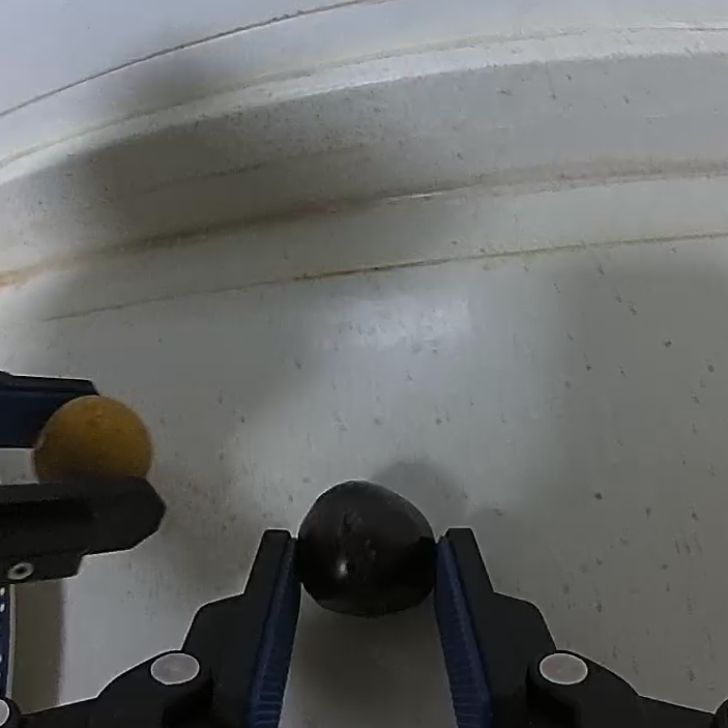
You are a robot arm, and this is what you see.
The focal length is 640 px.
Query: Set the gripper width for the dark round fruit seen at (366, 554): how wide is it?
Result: 2.6 cm.
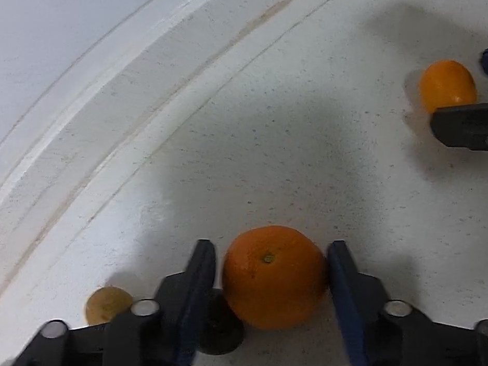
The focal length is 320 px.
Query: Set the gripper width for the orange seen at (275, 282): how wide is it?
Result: 3.7 cm.
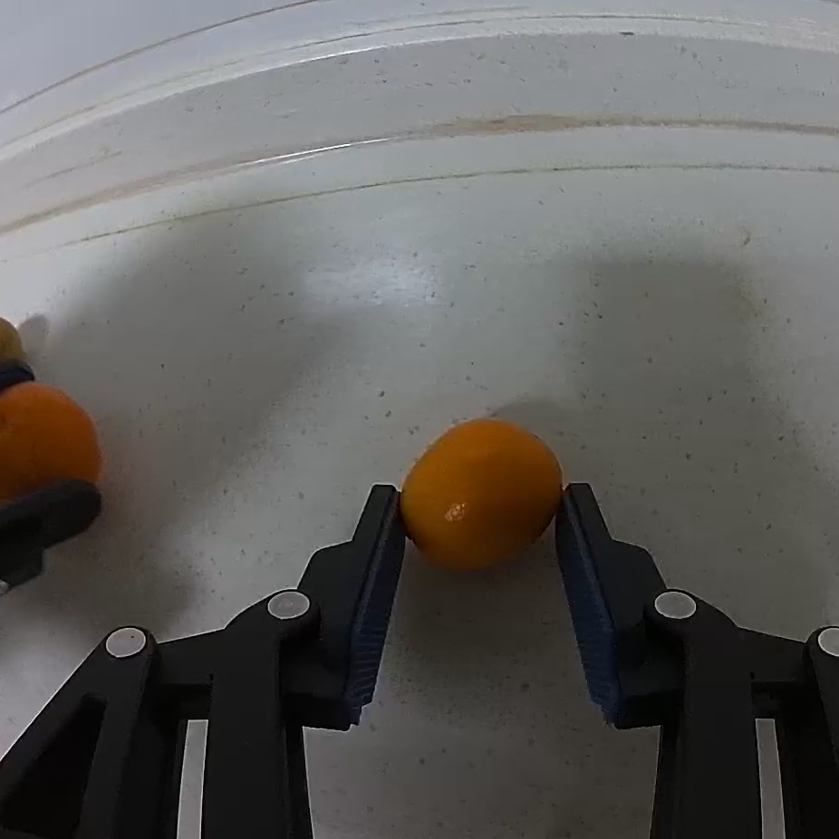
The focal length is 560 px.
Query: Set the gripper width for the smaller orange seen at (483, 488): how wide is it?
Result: 3.3 cm.
